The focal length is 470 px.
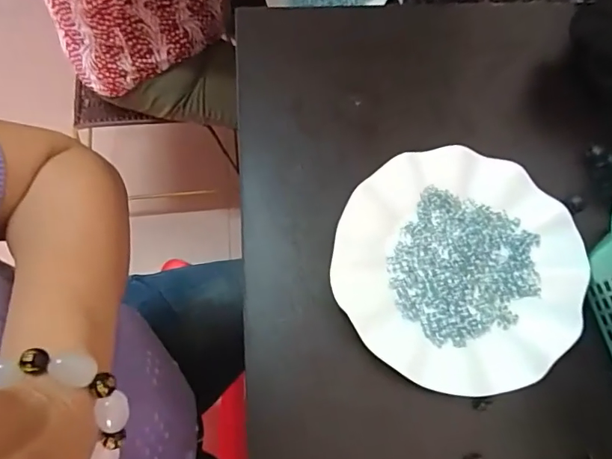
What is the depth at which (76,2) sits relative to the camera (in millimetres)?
646

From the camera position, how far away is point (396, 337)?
339 mm

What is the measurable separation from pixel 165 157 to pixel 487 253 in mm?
836

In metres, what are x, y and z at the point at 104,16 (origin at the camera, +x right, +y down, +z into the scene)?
(-0.286, -0.302, 0.659)

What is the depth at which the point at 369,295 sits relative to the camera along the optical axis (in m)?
0.348

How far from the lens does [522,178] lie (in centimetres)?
37.3

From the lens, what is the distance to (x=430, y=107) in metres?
0.434

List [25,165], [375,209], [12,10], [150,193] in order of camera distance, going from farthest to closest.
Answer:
[12,10]
[150,193]
[375,209]
[25,165]

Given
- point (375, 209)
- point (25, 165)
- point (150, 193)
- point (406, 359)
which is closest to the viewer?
point (25, 165)

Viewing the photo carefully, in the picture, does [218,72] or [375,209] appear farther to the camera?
[218,72]

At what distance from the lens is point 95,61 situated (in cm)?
73.7

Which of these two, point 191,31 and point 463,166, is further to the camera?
point 191,31

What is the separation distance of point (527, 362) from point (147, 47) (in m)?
0.674

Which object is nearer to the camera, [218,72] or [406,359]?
[406,359]

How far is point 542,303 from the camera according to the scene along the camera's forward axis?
1.144ft

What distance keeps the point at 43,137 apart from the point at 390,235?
0.827 feet

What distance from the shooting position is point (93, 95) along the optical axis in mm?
864

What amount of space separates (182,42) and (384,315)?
1.939ft

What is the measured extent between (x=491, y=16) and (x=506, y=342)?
30.6cm

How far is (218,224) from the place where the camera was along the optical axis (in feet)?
3.718

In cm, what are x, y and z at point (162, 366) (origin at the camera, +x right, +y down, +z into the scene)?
(-11.7, 11.2, 38.1)

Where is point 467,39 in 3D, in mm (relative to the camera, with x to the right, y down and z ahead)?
(154, -181, 442)

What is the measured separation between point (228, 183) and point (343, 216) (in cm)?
71.9
